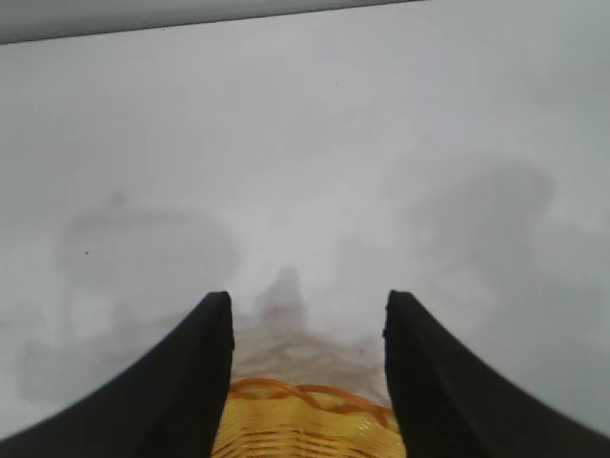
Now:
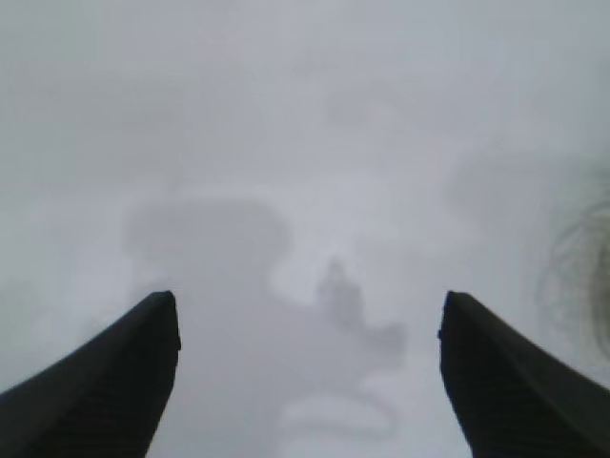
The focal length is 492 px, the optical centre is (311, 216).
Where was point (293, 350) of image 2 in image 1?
out of view
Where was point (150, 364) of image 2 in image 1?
on the gripper
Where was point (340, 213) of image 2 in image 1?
out of view
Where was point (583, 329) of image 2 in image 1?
out of view
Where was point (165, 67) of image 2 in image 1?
out of view
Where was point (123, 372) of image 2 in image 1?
on the gripper
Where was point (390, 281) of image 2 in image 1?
out of view
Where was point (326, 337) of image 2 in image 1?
out of view
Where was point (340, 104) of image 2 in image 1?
out of view
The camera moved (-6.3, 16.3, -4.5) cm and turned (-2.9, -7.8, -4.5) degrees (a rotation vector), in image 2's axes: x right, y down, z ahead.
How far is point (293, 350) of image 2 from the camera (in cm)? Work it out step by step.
Match in image 1: out of view, so can't triangulate
Depth by eye ≈ 26.9 cm
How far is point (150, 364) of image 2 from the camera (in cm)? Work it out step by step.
Match in image 1: it moves with the camera, so can't triangulate
Depth by eye ≈ 10.4 cm
